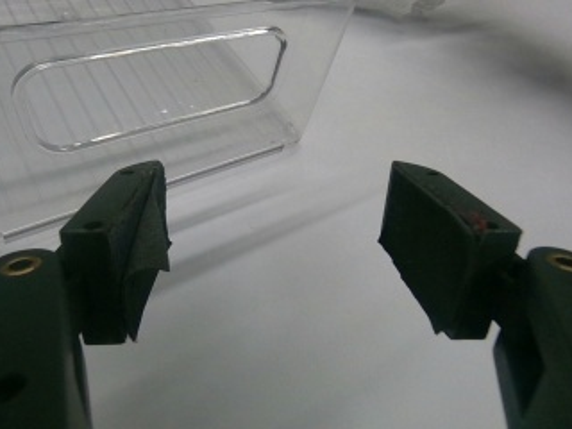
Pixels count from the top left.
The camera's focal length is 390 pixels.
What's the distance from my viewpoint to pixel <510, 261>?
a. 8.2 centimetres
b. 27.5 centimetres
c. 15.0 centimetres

a

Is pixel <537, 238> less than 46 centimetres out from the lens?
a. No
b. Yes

b

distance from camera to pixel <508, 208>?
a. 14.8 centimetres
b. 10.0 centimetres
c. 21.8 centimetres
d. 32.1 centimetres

c

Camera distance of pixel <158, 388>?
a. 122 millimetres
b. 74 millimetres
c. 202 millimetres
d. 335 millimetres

a

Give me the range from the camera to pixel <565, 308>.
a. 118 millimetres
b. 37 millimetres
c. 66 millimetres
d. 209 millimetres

c

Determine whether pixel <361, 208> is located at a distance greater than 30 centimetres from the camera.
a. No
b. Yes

a

